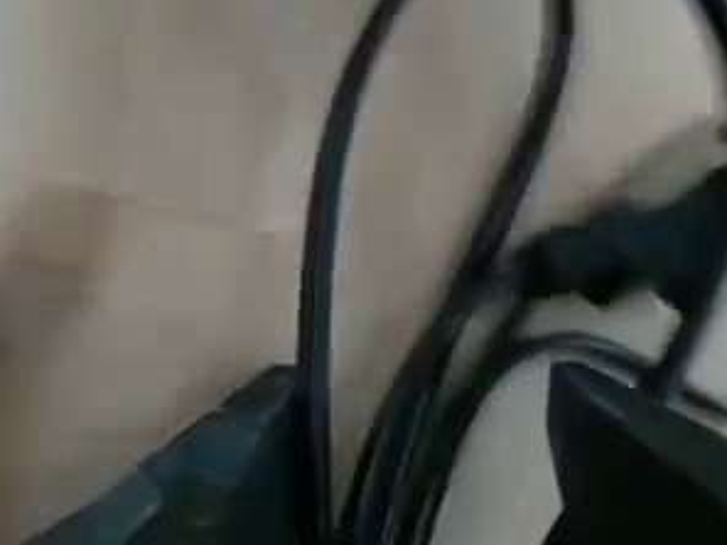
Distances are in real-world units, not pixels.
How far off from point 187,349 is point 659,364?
78 mm

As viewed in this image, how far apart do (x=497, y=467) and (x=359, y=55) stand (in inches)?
2.56

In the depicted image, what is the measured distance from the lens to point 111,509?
0.07m

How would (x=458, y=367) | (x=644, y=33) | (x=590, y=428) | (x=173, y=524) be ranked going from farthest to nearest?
(x=644, y=33)
(x=458, y=367)
(x=590, y=428)
(x=173, y=524)

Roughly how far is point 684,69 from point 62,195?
116 millimetres

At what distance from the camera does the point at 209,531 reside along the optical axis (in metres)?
0.06

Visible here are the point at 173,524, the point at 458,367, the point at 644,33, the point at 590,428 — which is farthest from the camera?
the point at 644,33

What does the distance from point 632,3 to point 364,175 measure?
6.9cm

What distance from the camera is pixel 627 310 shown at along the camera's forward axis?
0.13 metres

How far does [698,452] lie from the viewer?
78 millimetres

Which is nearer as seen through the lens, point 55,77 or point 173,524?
point 173,524

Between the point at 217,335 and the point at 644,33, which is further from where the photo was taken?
the point at 644,33

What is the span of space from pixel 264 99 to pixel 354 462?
0.169 feet

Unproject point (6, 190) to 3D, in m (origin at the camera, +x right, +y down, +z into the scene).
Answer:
(-0.042, -0.010, 0.092)

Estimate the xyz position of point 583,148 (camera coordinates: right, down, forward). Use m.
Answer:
(0.038, -0.021, 0.137)

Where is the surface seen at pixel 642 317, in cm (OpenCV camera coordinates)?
(4.7, 0.8, 13.5)

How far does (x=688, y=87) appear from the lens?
15.2 centimetres

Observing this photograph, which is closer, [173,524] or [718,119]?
[173,524]

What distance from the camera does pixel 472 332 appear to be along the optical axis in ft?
0.40

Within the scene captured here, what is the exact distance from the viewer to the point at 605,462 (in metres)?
0.09

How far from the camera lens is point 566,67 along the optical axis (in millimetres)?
137

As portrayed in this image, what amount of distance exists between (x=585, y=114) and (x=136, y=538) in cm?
10.7

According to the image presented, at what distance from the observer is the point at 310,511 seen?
0.10 metres
